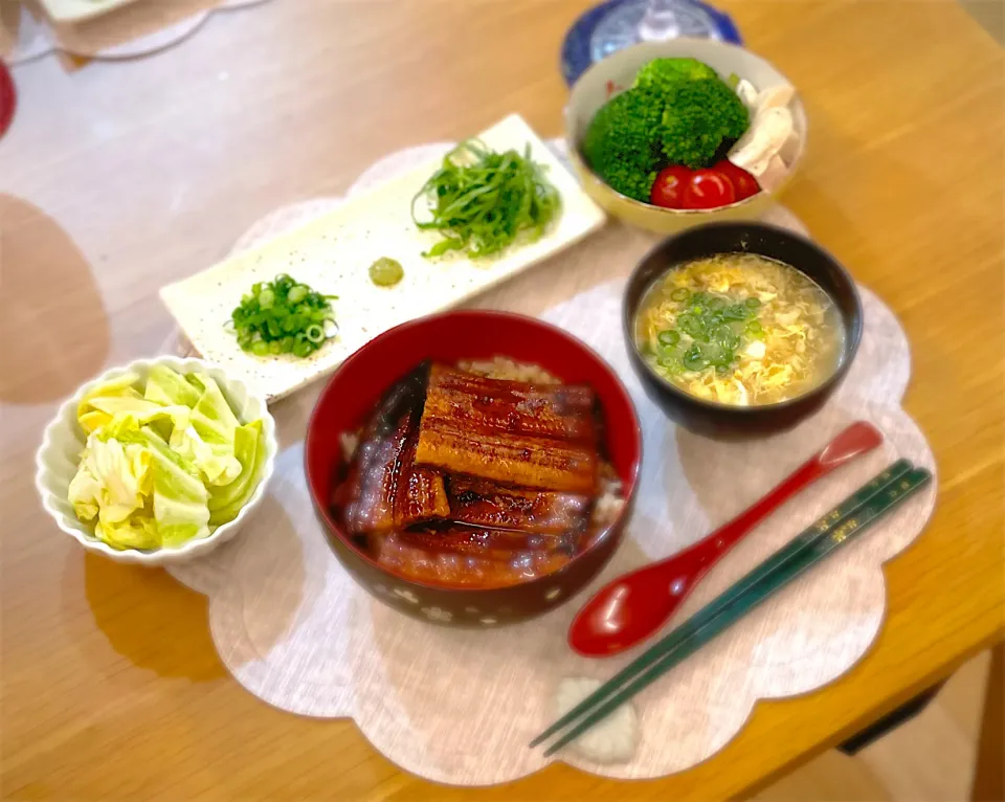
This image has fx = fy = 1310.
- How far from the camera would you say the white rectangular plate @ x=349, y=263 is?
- 69.9 cm
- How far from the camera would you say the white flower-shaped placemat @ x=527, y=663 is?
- 59.1 cm
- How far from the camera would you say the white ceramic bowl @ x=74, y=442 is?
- 61.4 cm
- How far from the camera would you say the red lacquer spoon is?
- 60.2 cm
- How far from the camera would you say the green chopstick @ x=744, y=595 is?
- 59.9 cm
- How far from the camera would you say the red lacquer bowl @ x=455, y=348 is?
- 62.7 cm
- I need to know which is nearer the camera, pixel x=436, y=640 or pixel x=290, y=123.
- Pixel x=436, y=640
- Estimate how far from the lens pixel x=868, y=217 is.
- 71.1 cm
